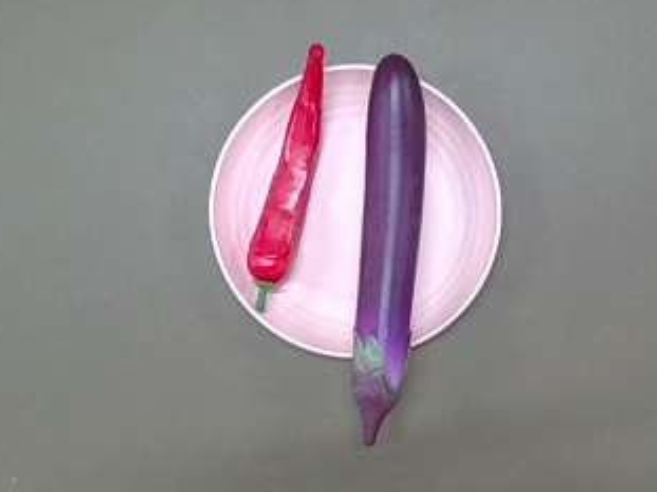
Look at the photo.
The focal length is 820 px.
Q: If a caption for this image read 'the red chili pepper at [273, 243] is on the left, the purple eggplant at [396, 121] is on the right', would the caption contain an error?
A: no
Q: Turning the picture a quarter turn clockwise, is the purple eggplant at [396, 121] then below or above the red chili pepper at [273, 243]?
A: below
